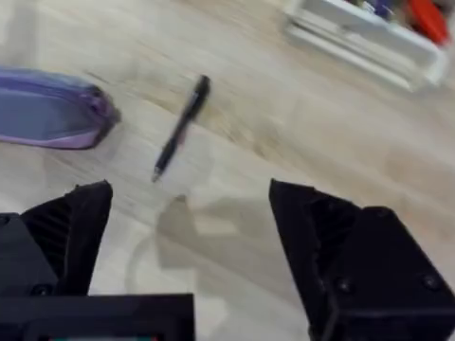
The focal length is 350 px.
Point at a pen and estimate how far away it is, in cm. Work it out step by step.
Location: (202, 88)
Endpoints: (153, 182), (208, 79)
Apparent size = √((208 − 153)² + (182 − 79)²) = 117 px
Actual size ≈ 14.3 cm
Distance from the camera = focal length × actual size / apparent size = 350 × 14.3 / 117 = 42.8 cm
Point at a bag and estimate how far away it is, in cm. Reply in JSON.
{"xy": [27, 107], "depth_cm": 35.2}
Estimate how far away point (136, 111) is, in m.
0.432
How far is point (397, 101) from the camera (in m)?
0.426
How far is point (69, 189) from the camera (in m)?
0.422
